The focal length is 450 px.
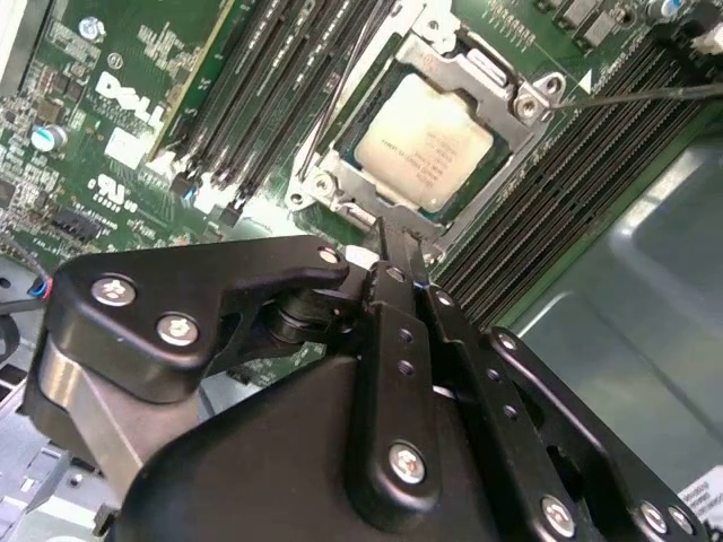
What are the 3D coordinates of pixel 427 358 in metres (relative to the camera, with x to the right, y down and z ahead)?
(0.014, 0.018, 0.090)

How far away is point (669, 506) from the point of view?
84mm

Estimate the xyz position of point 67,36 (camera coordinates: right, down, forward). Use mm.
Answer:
(-106, -84, 160)

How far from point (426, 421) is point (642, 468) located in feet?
0.178

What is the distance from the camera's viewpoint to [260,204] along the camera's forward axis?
0.623ft

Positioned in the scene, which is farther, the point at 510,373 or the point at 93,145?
the point at 93,145

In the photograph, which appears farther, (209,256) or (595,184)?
(595,184)

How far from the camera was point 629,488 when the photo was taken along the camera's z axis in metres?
0.083

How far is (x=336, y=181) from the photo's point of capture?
0.181 metres

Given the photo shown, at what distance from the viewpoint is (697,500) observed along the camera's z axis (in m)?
0.120

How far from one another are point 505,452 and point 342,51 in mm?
146

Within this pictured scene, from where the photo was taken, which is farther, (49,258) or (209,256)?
(49,258)

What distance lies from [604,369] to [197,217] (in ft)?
0.571

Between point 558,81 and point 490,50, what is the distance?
0.103 ft

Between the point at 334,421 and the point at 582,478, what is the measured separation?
0.059 m

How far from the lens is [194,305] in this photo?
7.6 cm

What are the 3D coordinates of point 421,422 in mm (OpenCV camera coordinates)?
(10, 25, 71)

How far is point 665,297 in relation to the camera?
160 millimetres

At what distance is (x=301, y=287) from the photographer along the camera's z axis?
107 millimetres

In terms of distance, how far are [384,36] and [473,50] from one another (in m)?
0.033

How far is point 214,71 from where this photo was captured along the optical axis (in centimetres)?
15.4

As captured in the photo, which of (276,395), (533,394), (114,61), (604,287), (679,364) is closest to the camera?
(276,395)

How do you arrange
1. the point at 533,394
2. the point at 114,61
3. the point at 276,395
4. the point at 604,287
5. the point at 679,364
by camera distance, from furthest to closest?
the point at 604,287 → the point at 114,61 → the point at 679,364 → the point at 533,394 → the point at 276,395
